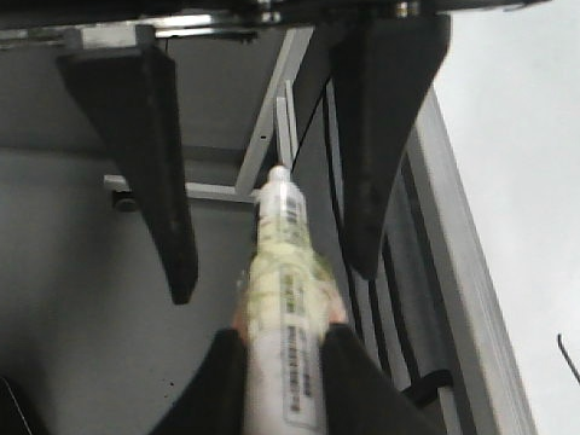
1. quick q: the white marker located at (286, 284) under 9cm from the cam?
no
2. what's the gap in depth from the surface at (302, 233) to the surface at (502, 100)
23.7cm
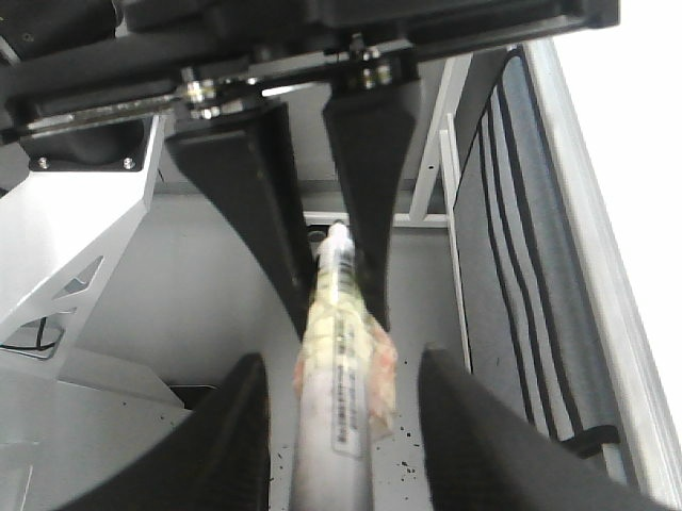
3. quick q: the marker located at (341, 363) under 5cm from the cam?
no
